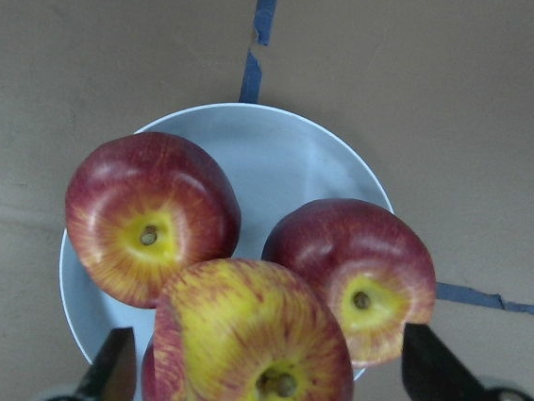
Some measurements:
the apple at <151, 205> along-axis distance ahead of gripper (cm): 1.8
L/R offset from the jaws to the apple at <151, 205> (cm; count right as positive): -4.5
